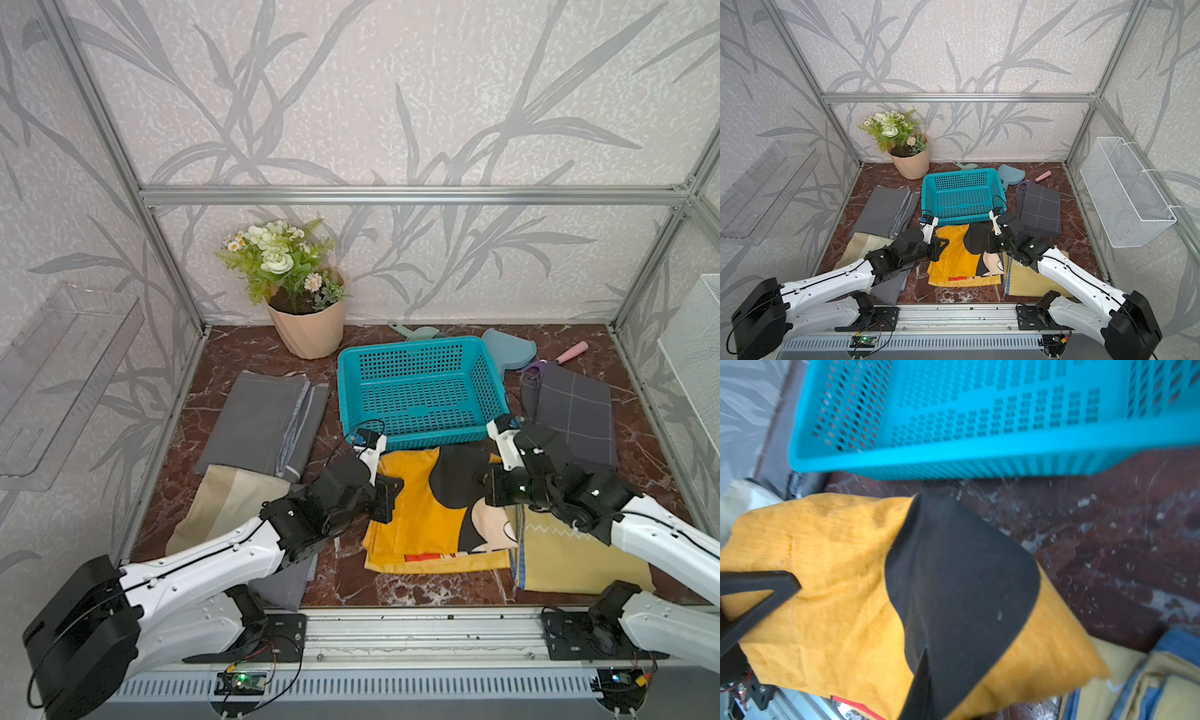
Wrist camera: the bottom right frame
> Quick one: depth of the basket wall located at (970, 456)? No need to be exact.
Somewhere near 13 centimeters.
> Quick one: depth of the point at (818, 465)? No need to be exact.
Somewhere near 19 centimeters.
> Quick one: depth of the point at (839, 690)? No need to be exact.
Somewhere near 17 centimeters.
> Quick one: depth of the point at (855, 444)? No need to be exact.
Somewhere near 27 centimeters.
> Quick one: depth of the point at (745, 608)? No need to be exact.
Somewhere near 14 centimeters.
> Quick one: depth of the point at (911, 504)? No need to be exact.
Somewhere near 15 centimeters.
